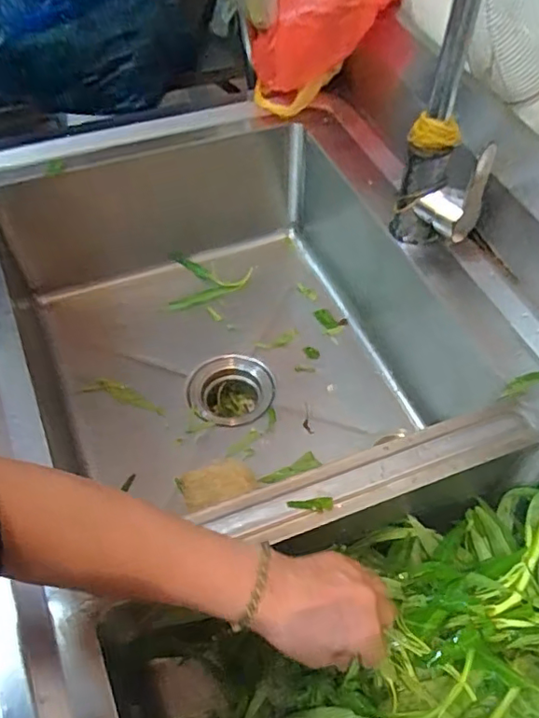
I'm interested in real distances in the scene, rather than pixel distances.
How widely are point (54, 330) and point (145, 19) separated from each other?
45.7 cm

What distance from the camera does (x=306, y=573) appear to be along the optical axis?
38.8 cm

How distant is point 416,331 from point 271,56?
1.281 feet

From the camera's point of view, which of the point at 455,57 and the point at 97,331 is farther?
the point at 97,331

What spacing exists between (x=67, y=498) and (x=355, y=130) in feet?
2.174

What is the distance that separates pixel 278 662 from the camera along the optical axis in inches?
17.85

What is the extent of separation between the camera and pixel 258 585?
0.370 metres

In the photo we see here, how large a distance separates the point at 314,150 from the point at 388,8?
0.572 feet

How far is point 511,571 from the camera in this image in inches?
18.66

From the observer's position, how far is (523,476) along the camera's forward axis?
52.5 centimetres

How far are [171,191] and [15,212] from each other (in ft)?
0.664

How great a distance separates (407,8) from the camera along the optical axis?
77.8 cm

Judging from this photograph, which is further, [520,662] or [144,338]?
[144,338]

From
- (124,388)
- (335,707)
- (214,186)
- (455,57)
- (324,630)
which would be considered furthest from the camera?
(214,186)

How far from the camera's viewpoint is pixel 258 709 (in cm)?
41.8

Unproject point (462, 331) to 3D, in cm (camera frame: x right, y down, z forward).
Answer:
(22.3, -2.5, 67.5)

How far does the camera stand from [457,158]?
616 millimetres

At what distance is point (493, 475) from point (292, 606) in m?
0.262

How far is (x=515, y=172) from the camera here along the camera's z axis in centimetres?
66.0

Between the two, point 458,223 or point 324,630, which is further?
point 458,223

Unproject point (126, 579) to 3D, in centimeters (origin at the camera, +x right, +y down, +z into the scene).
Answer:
(-9.1, 14.1, 34.9)

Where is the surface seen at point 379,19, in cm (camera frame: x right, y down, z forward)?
(13.4, -39.1, 77.8)

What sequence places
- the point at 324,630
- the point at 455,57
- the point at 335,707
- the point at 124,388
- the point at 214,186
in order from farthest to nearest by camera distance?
1. the point at 214,186
2. the point at 124,388
3. the point at 455,57
4. the point at 335,707
5. the point at 324,630
